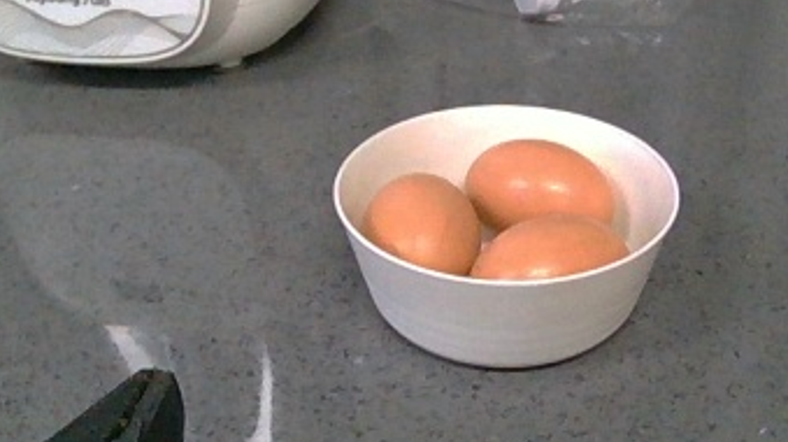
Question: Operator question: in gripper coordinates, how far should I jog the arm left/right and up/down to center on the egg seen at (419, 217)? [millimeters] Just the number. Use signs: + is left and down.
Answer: [24, 96]

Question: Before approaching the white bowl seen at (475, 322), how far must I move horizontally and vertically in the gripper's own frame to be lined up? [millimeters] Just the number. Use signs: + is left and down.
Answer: [5, 109]

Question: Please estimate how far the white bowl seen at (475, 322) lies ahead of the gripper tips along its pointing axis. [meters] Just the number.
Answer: 0.152

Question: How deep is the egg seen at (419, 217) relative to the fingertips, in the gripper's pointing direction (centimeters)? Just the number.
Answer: 19.1

